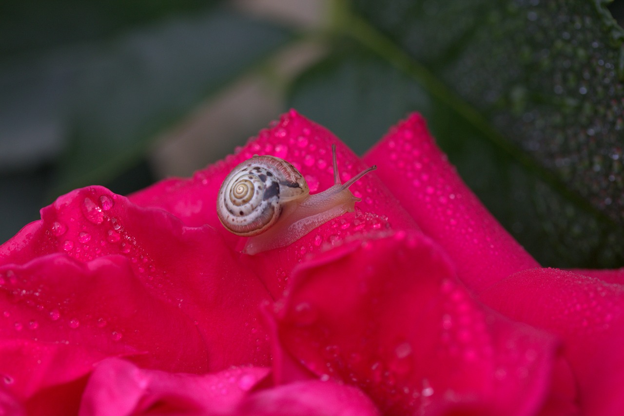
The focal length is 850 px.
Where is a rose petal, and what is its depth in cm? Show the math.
Pixel: (317, 175)
Edges: (132, 198), (392, 195)
Apparent span = √((392 - 132)² + (198 - 195)²) = 260 px
True span ≈ 3.0 cm
Distance = focal length · true span / apparent span = 850 · 3.0 / 260 = 9.8 cm
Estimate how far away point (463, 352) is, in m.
0.07
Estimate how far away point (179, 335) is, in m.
0.09
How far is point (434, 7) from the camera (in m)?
0.12
